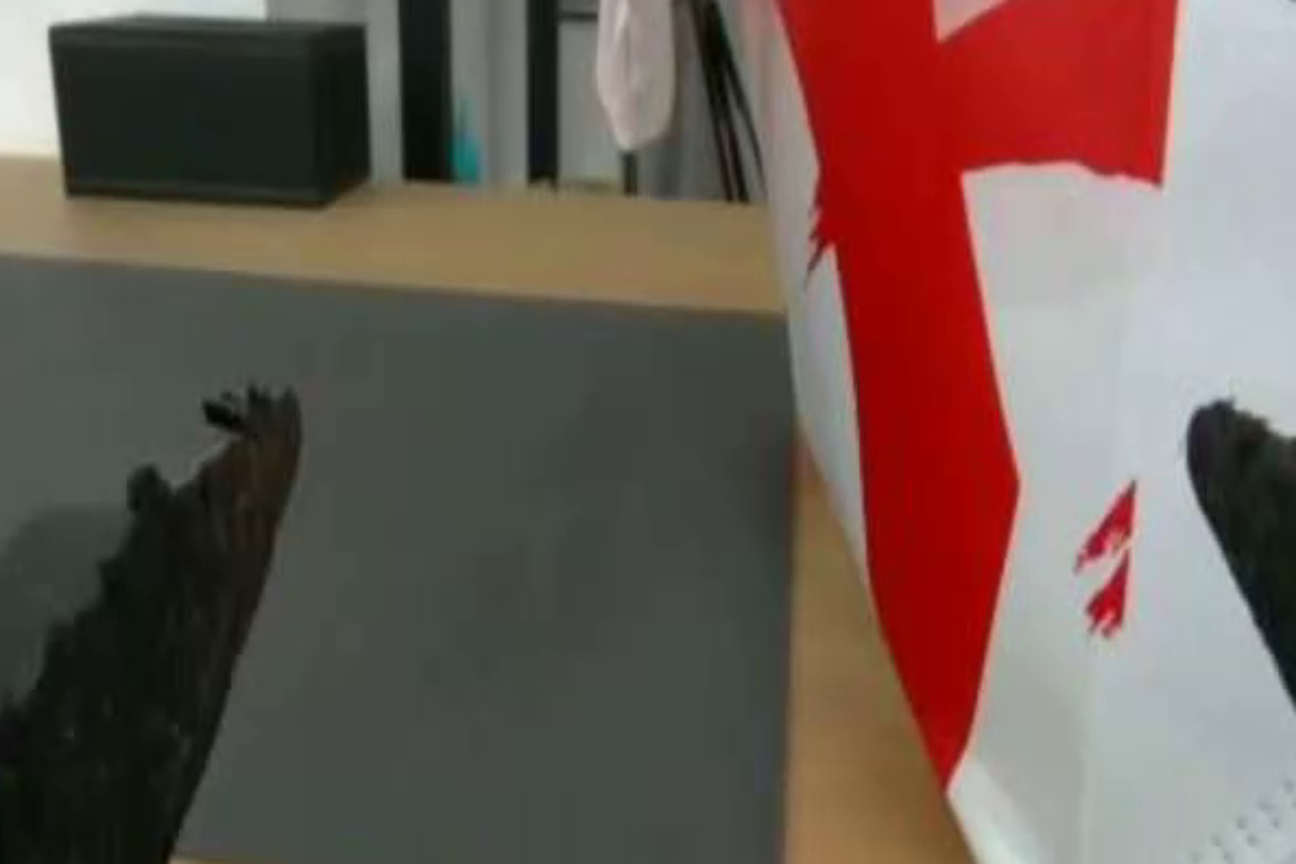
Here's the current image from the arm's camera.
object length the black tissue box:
227 mm.
